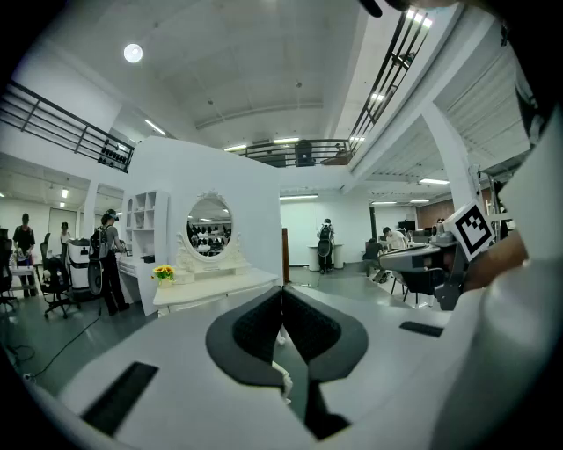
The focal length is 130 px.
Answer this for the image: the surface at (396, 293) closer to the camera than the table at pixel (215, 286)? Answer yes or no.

no

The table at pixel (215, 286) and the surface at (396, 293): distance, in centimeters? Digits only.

298

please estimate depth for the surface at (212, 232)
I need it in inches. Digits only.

50

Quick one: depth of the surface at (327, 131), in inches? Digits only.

184

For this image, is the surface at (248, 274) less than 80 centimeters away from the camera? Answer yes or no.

no

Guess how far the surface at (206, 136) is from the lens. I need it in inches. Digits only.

199

